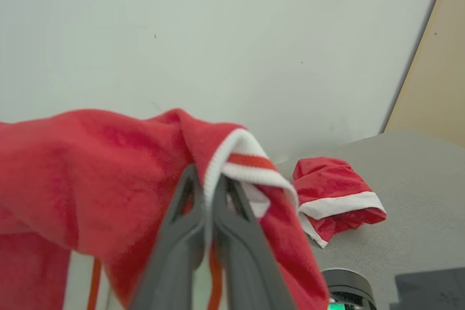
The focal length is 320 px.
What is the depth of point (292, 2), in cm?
91.4
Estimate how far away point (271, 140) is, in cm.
112.8
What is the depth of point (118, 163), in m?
0.11
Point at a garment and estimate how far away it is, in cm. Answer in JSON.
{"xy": [341, 205], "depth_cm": 51.8}
